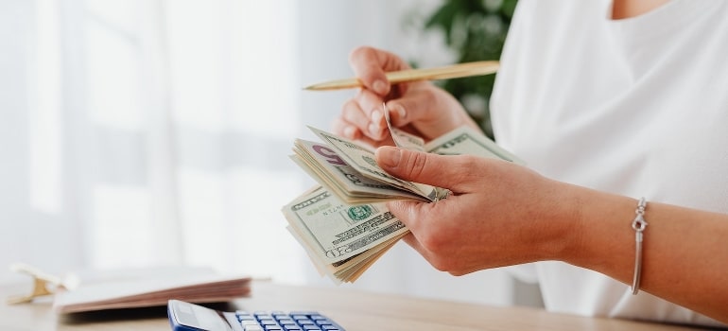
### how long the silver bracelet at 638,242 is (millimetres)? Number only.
57

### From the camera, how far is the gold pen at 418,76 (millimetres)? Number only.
837

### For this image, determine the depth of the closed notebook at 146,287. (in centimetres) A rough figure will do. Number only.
77

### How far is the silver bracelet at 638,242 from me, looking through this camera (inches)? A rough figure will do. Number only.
26

